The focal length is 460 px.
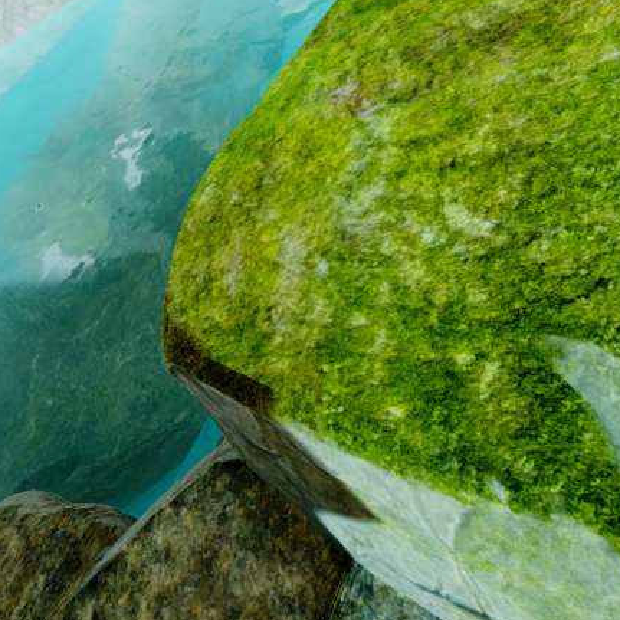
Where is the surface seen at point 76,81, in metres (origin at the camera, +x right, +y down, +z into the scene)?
(-14.25, -14.01, 26.15)

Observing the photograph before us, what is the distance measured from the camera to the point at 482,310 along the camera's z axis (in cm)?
125

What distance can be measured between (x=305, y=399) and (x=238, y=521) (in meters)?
1.57

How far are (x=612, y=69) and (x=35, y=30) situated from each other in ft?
132

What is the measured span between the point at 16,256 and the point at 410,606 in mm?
24993

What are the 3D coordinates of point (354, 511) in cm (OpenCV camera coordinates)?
(14, 64, 159)

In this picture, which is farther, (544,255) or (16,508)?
(16,508)

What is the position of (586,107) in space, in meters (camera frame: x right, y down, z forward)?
(0.73, -0.55, 1.20)

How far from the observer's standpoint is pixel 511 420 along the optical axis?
1.17 meters

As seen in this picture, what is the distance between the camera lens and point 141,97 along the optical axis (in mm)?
26350

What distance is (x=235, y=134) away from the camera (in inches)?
79.1

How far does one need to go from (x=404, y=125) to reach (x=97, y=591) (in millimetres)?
3083

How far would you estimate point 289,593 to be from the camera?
2.31m

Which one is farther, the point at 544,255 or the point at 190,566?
the point at 190,566

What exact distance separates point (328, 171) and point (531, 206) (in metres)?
0.65

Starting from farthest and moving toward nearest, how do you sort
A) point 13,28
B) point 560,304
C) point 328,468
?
point 13,28 → point 328,468 → point 560,304

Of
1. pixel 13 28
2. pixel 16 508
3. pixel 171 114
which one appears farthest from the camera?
pixel 13 28

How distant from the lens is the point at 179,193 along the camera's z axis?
2220 centimetres

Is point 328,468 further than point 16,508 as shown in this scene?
No

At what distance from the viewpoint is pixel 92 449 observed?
48.2 feet

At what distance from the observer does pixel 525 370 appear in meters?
1.17

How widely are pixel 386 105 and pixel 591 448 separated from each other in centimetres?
117

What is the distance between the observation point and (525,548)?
1209mm
